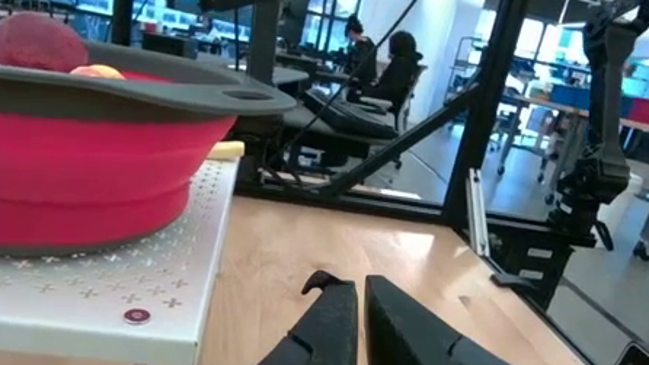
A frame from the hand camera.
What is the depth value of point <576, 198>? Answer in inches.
34.3 inches

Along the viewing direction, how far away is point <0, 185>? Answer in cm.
16.7 centimeters

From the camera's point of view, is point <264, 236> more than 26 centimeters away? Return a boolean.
true

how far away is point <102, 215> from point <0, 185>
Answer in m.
0.038 meters

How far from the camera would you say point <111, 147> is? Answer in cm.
16.7 centimeters

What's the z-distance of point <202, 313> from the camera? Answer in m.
0.184 meters

